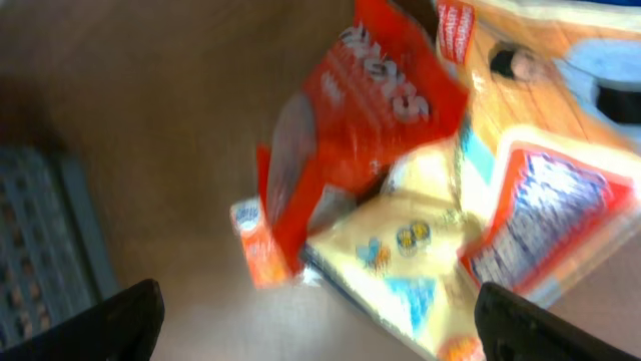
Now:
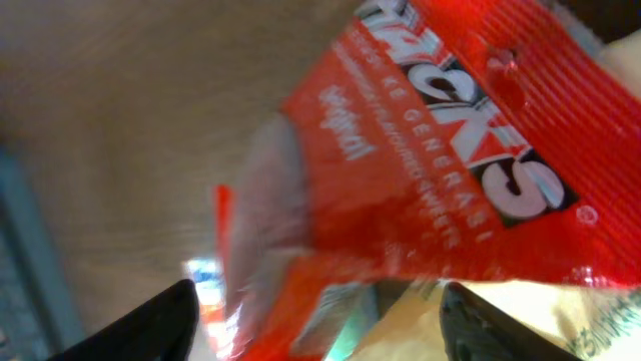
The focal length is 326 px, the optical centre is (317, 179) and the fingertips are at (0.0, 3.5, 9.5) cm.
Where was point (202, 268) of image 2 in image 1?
[242, 208]
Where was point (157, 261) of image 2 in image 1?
[202, 225]
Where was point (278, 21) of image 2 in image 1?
[284, 50]
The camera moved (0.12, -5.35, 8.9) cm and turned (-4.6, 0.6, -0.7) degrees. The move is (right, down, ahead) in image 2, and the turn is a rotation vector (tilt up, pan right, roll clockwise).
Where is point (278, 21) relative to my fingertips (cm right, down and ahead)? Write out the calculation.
Same point in image 1: (284, 50)
Lens distortion: small
Without the rotation = (284, 50) rotated by (4.6, -0.6, 0.7) degrees = (281, 18)
Parallax in x = 281 - 278 = 3 px, too small to triangulate
Estimated depth: about 14.8 cm
Right of the camera = (x - centre x) * depth / focal length = (278 - 317) * 14.8 / 326 = -1.8 cm
Down from the camera = (y - centre y) * depth / focal length = (21 - 179) * 14.8 / 326 = -7.2 cm
Offset = (right, down, depth) - fingertips = (-1.8, -7.2, 14.8) - (0.0, 3.5, 9.5) = (-1.8, -10.7, 5.3) cm
Would closing now pinch that exact spot? no
